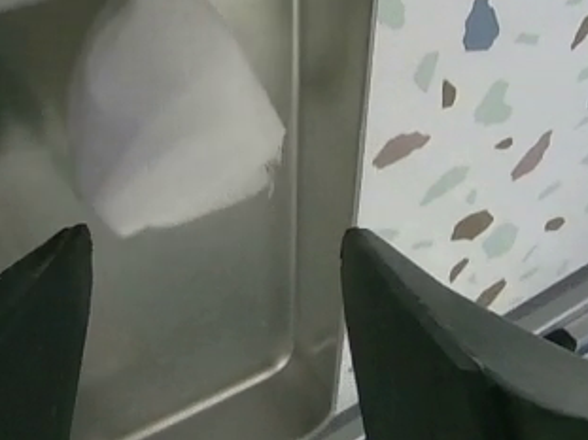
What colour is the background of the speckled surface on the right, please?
The background of the speckled surface is white.

What's the as-the-crow-flies distance from the white gauze square seen at <171, 106> to the silver tray seen at <339, 70>? Use centimeters.
4.6 cm

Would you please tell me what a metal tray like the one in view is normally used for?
It is normally used for holding or carrying items.

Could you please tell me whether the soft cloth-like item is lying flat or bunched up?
Bunched up or folded.

Camera-to-white gauze square seen at <171, 106> range? Use centimeters.
14.4 cm

farther from camera: point <150, 393> or point <415, 14>?
Point <150, 393>

Quick one: the silver tray seen at <339, 70> or point <566, 63>, which is farther out from the camera?
Point <566, 63>

